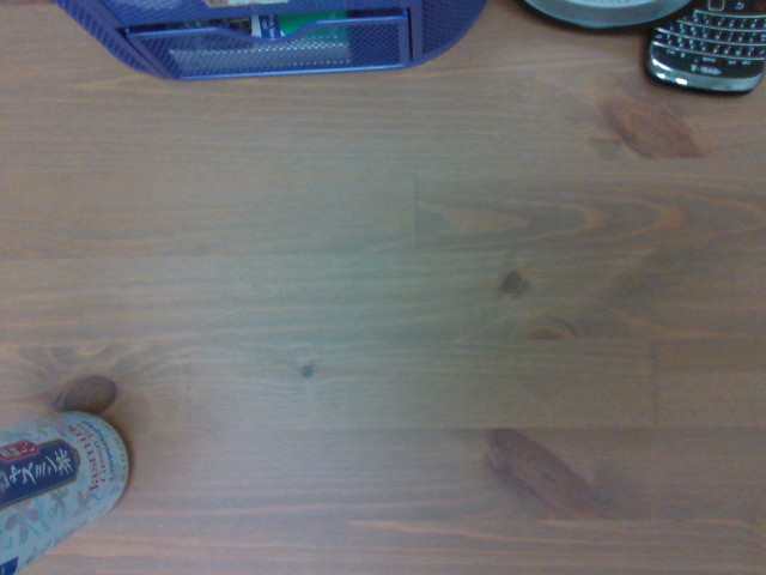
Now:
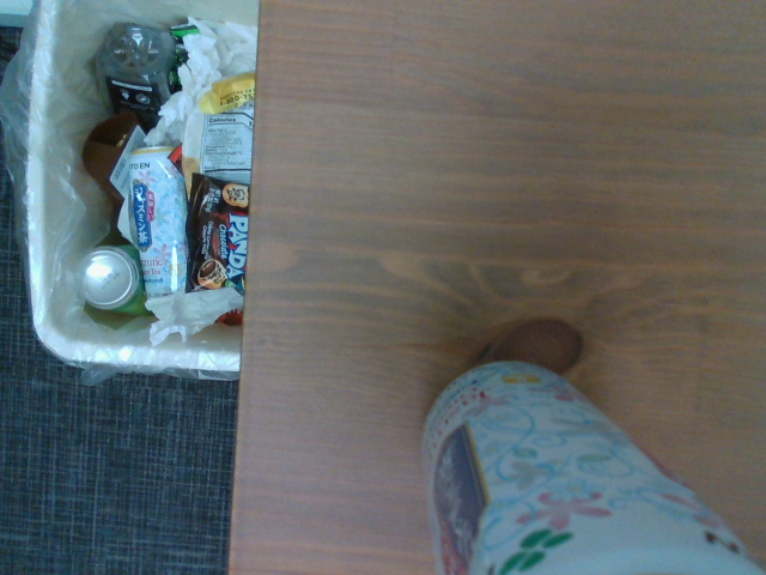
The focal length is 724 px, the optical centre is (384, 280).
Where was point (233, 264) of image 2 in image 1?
hidden
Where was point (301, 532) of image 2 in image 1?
out of view
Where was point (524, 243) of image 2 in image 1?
[76, 331]
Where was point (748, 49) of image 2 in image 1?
[193, 208]
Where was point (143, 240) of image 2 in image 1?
hidden
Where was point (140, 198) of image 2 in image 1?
hidden
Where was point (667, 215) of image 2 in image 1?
[158, 306]
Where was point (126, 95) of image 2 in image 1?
out of view
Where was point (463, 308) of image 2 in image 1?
[43, 374]
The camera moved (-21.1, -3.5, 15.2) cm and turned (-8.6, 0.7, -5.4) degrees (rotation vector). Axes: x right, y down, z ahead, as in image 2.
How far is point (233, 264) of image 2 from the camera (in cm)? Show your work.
In image 1: hidden, so can't triangulate
Estimated depth ≈ 64.6 cm
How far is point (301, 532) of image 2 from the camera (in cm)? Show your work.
In image 1: out of view, so can't triangulate
Estimated depth ≈ 24.2 cm
